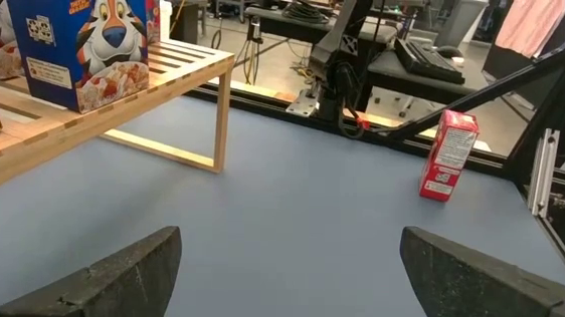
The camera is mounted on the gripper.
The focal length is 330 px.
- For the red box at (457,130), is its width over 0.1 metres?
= nope
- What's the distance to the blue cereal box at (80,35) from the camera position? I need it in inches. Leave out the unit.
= 7.3
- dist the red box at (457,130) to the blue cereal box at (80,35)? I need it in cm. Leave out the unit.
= 45.6
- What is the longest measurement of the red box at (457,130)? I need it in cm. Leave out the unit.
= 13.1
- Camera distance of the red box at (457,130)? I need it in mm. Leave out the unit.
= 447
